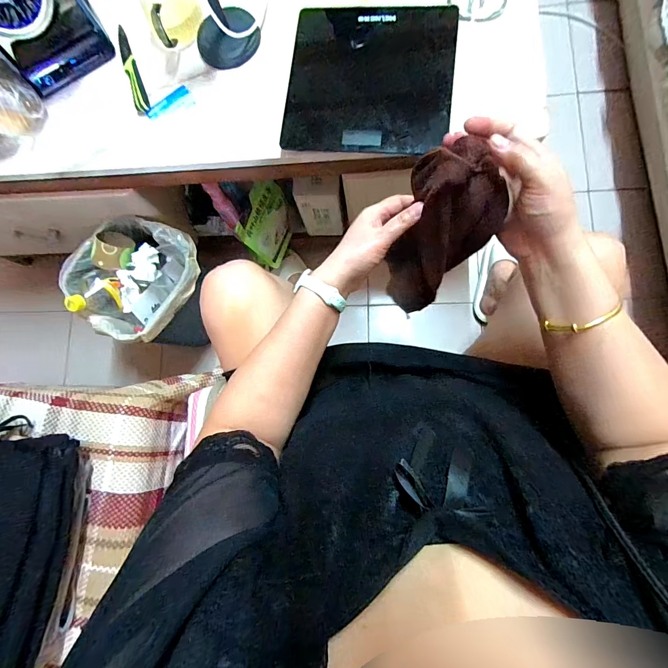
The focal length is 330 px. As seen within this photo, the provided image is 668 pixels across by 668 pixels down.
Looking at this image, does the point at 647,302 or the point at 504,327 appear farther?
the point at 647,302

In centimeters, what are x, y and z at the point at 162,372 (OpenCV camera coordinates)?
(-49.2, 11.1, 95.0)

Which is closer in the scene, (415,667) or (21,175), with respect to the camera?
(415,667)

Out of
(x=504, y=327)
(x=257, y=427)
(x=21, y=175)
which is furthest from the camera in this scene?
(x=21, y=175)

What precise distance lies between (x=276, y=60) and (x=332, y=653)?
76.7 centimetres

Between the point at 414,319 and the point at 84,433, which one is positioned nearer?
the point at 84,433

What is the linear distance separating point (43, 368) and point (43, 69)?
0.938 meters

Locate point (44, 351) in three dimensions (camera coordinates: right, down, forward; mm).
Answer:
(-1001, 59, 1146)

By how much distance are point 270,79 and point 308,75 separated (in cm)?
9.1

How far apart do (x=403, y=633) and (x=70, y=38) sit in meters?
0.933

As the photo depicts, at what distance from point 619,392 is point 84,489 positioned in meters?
0.729

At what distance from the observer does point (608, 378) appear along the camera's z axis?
31.7cm

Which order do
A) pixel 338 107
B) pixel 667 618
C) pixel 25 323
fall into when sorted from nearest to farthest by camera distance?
pixel 667 618, pixel 338 107, pixel 25 323

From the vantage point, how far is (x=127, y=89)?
58.5cm

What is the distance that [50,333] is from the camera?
1162 mm

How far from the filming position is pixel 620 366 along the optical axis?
0.312 meters

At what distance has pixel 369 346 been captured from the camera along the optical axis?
0.495 meters

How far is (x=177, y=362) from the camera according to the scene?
0.962 metres

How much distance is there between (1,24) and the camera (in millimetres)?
520

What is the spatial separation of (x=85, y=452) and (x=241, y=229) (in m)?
0.489

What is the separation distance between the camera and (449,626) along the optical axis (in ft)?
0.613

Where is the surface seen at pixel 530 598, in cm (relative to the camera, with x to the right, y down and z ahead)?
(11.3, 15.2, 19.3)

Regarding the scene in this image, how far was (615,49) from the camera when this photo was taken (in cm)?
100.7
